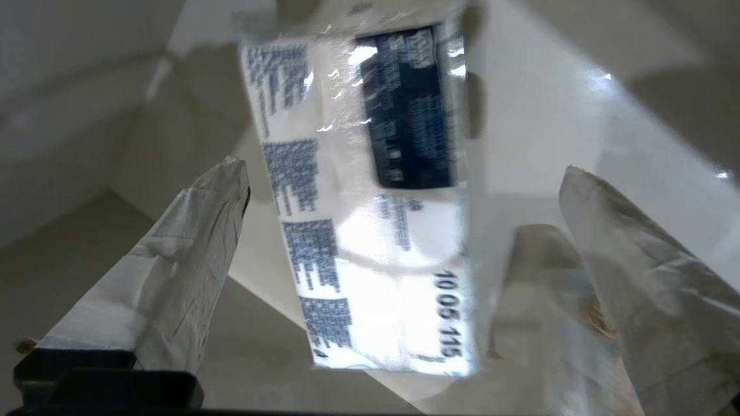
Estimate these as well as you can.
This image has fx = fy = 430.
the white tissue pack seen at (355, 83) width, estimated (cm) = 9
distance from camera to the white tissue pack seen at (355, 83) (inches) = 7
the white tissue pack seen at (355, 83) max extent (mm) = 188
